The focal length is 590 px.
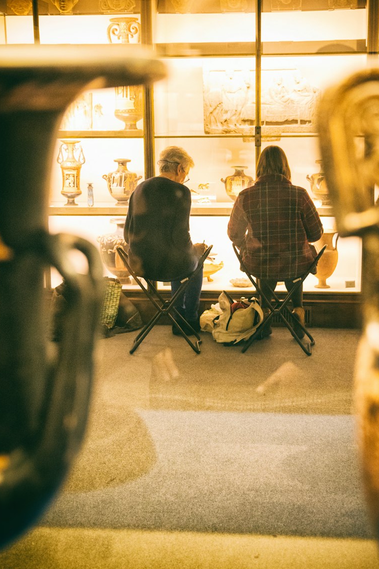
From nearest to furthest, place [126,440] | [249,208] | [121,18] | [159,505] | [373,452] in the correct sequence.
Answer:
[373,452], [159,505], [126,440], [249,208], [121,18]

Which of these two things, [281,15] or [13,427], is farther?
[281,15]

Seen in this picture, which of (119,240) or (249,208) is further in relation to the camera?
(119,240)

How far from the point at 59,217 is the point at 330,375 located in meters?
2.69

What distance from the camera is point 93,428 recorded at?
98.4 inches

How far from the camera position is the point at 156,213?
11.5 ft

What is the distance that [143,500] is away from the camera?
1.86 metres

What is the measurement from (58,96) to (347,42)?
4.30 m

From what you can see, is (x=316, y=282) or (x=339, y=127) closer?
(x=339, y=127)

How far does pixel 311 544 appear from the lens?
1.55 m

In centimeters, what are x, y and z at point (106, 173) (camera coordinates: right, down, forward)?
(-66, -89, 473)

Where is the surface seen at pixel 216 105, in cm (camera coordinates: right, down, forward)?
(20, -135, 442)

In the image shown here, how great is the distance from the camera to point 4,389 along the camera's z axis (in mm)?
516

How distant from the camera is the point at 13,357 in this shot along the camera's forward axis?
523 millimetres

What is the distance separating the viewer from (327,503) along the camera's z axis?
1.82 meters

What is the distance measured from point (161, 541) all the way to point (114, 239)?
3107 millimetres

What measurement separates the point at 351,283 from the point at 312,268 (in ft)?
2.78

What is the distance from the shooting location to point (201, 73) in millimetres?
4600

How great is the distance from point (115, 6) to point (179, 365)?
285 cm

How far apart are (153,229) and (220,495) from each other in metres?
1.97

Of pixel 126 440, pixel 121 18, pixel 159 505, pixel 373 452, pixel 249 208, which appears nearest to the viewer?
pixel 373 452

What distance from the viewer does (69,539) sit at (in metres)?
1.62

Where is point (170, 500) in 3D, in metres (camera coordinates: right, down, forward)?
(-0.06, 0.68, 1.86)
